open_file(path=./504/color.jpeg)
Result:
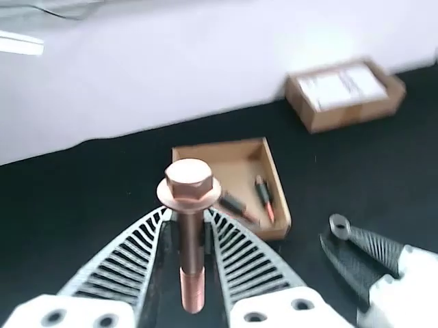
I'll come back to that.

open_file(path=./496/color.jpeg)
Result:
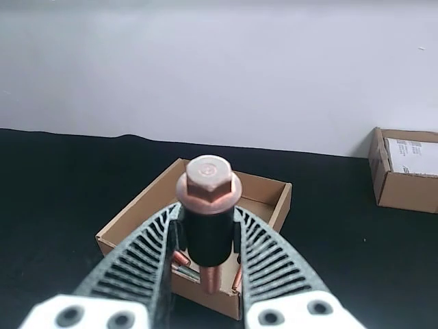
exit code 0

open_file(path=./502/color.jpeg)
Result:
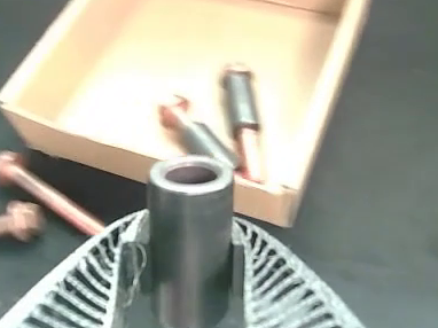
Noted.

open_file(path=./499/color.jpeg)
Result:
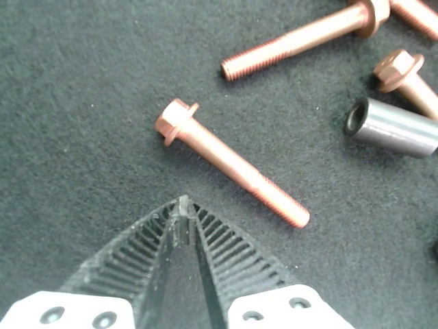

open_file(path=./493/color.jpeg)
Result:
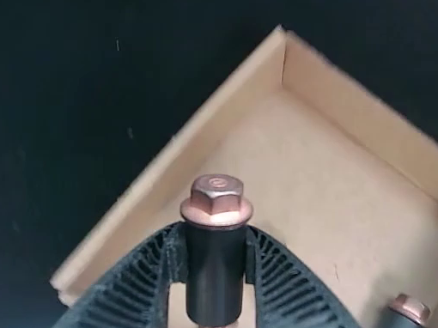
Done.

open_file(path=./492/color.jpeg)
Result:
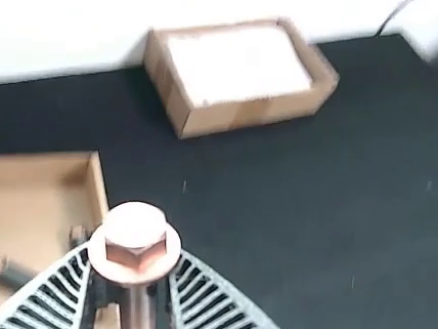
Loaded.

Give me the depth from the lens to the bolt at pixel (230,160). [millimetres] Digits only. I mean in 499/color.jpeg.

119

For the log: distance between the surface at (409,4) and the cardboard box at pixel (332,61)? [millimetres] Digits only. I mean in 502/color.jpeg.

109

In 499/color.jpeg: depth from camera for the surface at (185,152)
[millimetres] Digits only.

127

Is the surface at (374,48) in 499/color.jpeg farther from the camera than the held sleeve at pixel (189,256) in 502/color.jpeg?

yes

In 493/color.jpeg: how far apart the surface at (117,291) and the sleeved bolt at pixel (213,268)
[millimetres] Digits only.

33

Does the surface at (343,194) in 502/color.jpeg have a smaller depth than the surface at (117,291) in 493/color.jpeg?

no

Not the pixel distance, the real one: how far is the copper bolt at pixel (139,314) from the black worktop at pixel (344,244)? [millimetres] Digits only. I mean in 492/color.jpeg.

426

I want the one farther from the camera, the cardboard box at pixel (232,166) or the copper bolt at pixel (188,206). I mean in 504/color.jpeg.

cardboard box

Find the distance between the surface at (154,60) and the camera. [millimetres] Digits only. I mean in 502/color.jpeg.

320

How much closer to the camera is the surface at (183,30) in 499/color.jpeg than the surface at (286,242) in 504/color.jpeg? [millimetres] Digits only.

310

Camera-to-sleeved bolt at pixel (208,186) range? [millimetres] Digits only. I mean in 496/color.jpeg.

102

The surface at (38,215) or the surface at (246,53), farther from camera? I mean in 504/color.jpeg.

surface at (246,53)

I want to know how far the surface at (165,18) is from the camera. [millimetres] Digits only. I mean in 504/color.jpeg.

453

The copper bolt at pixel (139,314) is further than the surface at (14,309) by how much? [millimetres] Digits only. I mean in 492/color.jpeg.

36

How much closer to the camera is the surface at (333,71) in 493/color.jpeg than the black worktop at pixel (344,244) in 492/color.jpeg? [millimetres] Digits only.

345

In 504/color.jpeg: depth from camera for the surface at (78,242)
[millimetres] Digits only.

435

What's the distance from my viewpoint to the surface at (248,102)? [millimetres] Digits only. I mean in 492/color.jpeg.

536

